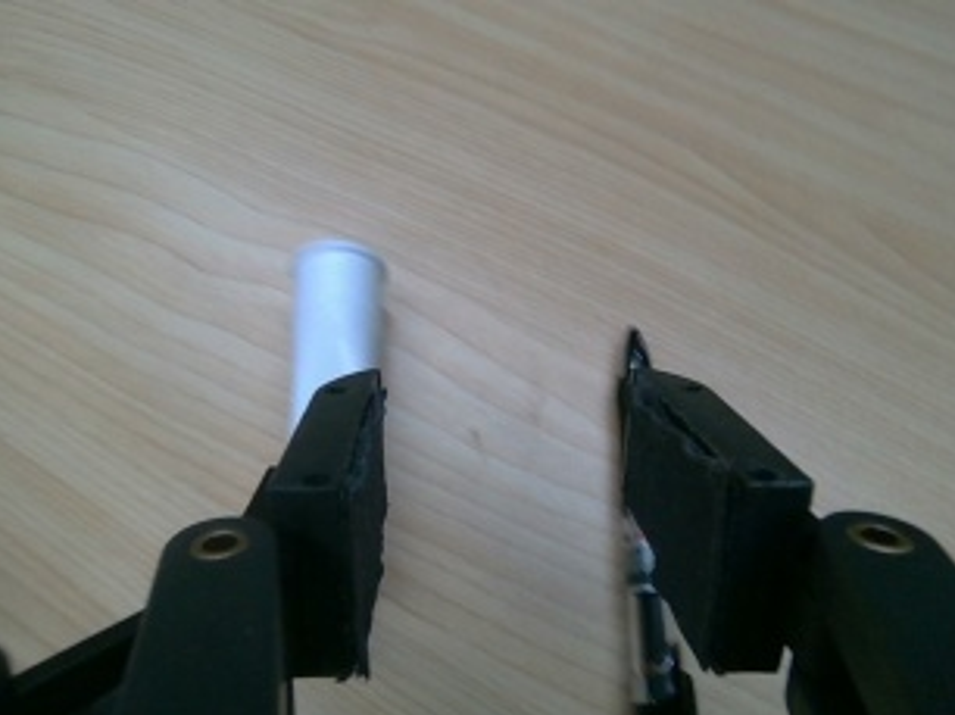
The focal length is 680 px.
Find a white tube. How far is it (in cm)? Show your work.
Position in the image: (338, 313)
Opposite edges: (290, 334), (381, 338)
Size in the image = √((381 − 290)² + (338 − 334)²) = 91 px
True size ≈ 2.3 cm
Distance = focal length × true size ÷ size in the image = 680 × 2.3 ÷ 91 = 17.2 cm
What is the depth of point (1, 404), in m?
0.18
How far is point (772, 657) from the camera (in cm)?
7.5
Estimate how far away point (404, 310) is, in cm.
20.1
